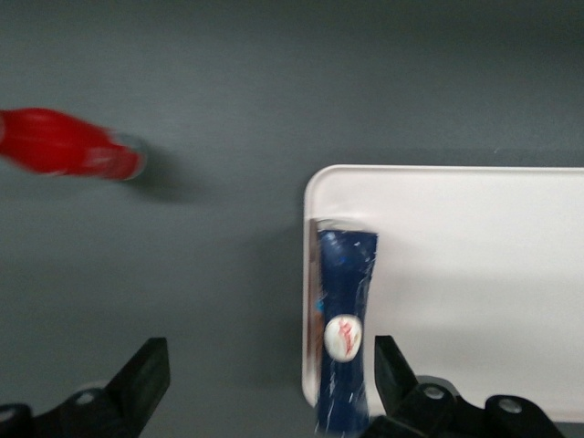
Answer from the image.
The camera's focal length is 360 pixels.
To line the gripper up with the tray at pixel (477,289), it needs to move 8.0 in to the right.
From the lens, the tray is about 14.4 in away.
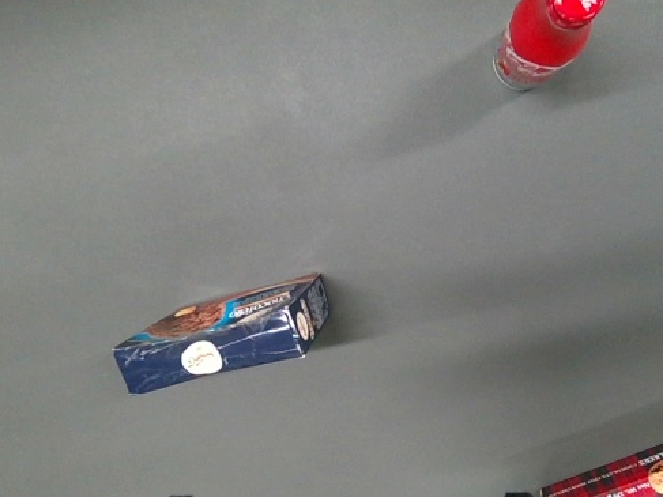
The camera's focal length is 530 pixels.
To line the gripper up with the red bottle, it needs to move 4.3 in to the right.
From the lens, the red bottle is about 12.2 in away.
